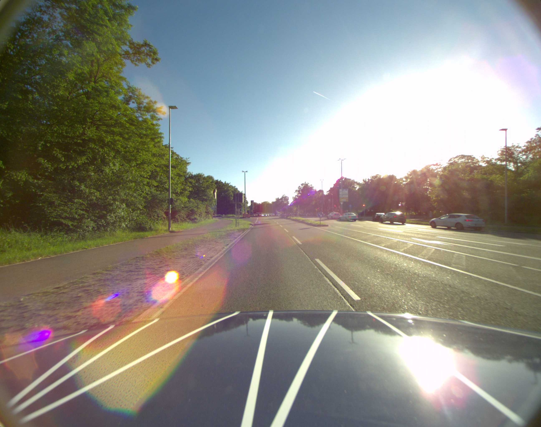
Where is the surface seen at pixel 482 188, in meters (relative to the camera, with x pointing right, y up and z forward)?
(30.12, 3.85, 27.13)

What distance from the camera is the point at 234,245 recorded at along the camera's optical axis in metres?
10.2

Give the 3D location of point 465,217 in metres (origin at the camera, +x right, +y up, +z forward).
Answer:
(16.68, -0.15, 16.36)

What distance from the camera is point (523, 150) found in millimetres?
27667

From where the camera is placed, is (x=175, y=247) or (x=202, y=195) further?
(x=202, y=195)

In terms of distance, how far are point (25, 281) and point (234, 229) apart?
46.2 ft

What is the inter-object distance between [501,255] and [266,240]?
32.0ft

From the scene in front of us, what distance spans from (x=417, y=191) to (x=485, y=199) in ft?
171

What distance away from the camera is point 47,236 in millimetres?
7937

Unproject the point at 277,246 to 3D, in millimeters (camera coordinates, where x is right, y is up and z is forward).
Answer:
(277, -1525, 9425)

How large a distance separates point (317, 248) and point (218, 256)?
14.1ft

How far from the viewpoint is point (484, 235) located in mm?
12149

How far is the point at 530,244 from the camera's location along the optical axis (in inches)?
346

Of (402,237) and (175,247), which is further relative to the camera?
(402,237)

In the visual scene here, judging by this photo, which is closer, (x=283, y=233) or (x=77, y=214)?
(x=77, y=214)

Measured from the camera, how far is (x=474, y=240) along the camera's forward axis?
9878 millimetres

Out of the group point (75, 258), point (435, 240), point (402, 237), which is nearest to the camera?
point (75, 258)

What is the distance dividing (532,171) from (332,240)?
40693mm

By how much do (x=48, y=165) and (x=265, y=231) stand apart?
13.8 metres

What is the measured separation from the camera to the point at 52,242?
796 centimetres

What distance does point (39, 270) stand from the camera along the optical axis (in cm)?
565

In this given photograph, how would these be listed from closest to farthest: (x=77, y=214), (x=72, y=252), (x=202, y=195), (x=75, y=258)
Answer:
(x=75, y=258) → (x=72, y=252) → (x=77, y=214) → (x=202, y=195)

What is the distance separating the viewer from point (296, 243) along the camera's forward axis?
9.81m
